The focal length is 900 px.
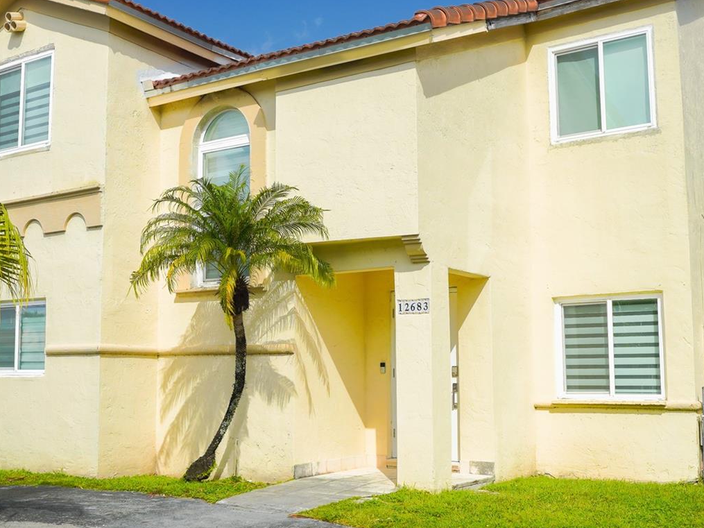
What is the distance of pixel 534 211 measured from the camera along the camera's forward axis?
534 inches

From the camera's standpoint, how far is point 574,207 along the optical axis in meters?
13.2

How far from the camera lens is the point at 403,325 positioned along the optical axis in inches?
442

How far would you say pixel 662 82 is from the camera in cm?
1269

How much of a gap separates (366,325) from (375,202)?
9.35 ft

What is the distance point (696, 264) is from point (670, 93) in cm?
236

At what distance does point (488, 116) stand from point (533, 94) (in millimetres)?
1322

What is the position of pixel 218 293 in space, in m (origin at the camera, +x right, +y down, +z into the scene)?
(-1.84, 0.40, 12.35)

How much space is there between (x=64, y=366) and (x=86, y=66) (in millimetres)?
4543

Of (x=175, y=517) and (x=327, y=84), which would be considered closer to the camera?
(x=175, y=517)

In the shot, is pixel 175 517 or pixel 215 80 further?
pixel 215 80

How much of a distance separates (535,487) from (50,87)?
937cm

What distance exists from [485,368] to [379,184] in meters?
2.95

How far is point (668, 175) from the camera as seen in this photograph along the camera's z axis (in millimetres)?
12523

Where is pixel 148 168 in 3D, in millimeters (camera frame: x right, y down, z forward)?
(-3158, -1482, 13876)

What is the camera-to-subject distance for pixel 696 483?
11751mm

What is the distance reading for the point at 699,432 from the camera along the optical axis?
39.9 feet

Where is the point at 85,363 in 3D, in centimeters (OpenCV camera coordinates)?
(-387, 144, 1297)

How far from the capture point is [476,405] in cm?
1226

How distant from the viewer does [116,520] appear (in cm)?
983
